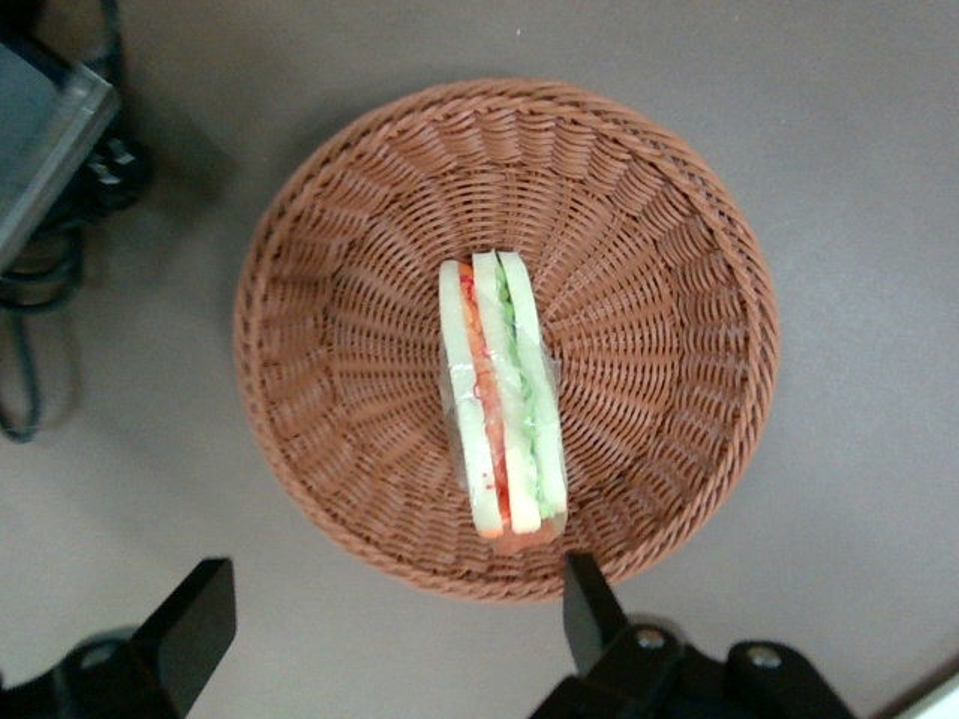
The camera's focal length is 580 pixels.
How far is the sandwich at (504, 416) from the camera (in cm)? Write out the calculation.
Actual size ≈ 15.7 cm
Edge pixels: (482, 253), (522, 547)
Size in the image = √((522 − 482)² + (547 − 253)²) = 297 px
Distance from the camera = focal length × actual size / size in the image = 580 × 15.7 / 297 = 30.7 cm
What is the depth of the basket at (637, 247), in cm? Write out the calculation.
Actual size ≈ 28.7 cm
Edge pixels: (246, 403), (767, 273)
Size in the image = √((767 − 246)² + (403 − 273)²) = 537 px
Distance from the camera = focal length × actual size / size in the image = 580 × 28.7 / 537 = 31.0 cm
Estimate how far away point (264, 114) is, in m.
0.34
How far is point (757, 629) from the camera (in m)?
0.41
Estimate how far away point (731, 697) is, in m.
0.10
